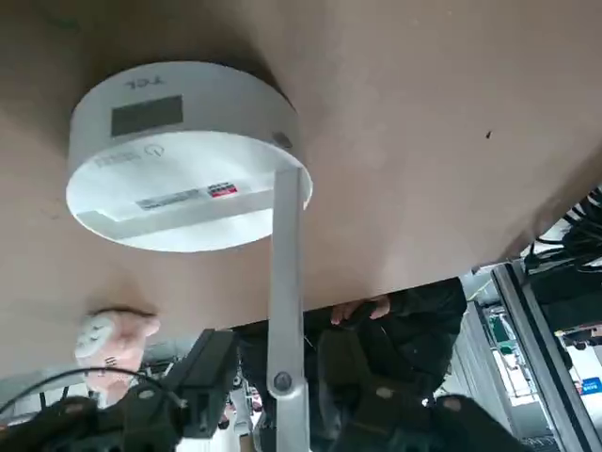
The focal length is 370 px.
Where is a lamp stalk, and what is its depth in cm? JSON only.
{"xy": [287, 282], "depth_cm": 14.9}
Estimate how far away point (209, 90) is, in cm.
14.5
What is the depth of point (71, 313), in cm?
42.3
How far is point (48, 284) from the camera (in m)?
0.335
